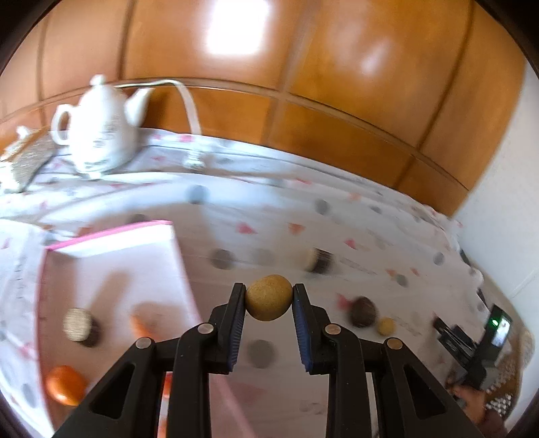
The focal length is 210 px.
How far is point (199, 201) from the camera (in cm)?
29.6
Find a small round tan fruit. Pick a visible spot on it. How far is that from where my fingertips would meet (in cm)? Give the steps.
Where the fingertips would meet: pixel (267, 289), depth ≈ 13.1 cm
Small round tan fruit: pixel (268, 297), depth ≈ 10.4 cm
Forward = object depth - fingertip depth = 10.4 - 13.1 = -2.7 cm
Right of the fingertips ≈ 0.0 cm
Down from the fingertips ≈ -0.3 cm
Total distance = √(forward² + right² + down²) = √((-2.7)² + 0.0² + (-0.3)²) = 2.7 cm
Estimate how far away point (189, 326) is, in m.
0.177
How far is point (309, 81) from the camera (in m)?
0.325
